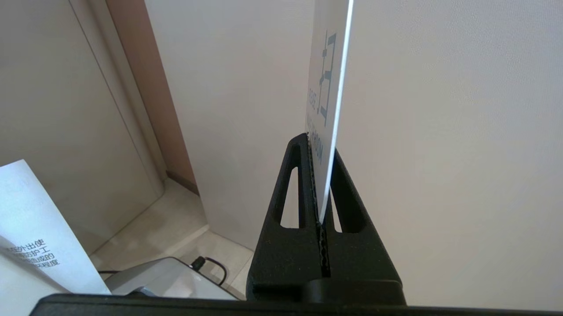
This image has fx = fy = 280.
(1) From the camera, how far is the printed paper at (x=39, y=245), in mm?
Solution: The depth is 233 millimetres.
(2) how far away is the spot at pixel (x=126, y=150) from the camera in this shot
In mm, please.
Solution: It's about 914 millimetres away.
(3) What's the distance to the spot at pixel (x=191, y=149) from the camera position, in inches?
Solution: Depth: 28.6 inches.
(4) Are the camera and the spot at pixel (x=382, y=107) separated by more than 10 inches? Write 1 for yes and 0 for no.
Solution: 1
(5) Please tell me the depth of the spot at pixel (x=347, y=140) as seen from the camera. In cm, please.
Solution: It's roughly 47.5 centimetres from the lens.
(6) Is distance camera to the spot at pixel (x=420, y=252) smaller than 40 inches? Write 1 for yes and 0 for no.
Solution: 1
